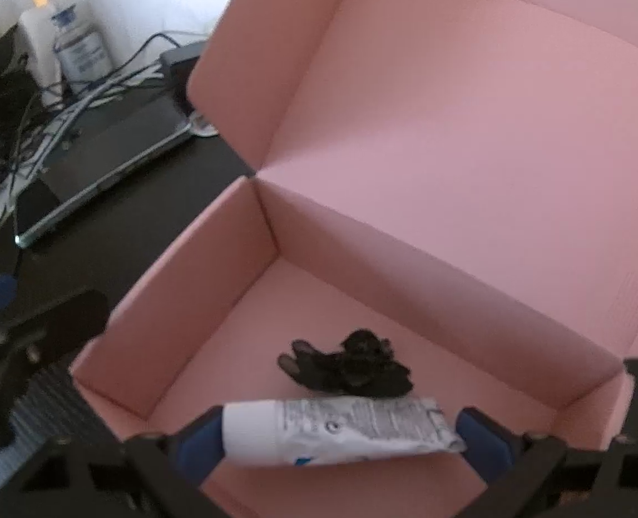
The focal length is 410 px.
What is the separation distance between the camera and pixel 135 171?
0.978ft

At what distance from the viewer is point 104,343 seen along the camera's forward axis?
14.8cm

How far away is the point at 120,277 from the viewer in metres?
0.241

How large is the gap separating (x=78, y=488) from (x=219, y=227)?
0.132 metres

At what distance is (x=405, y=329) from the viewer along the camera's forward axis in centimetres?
19.2

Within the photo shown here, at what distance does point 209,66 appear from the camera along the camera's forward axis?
140 millimetres

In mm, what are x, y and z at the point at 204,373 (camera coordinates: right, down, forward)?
(-57, 56, 193)

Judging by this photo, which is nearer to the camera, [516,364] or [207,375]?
[516,364]

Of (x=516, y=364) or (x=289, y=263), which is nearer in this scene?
(x=516, y=364)

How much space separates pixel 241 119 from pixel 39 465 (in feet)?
0.465

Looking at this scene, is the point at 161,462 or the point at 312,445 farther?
the point at 312,445

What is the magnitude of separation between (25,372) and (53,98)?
0.581 meters

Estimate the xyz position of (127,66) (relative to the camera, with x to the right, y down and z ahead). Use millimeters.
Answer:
(-265, -275, 485)

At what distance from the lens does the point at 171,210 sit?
266mm

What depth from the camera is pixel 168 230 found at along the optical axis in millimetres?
257

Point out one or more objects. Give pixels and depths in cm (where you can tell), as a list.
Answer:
- open pink cardboard box (476, 170)
- white squeeze tube (337, 432): 11.7 cm

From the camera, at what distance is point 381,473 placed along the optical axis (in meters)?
0.153

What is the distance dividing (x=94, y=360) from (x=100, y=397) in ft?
0.069
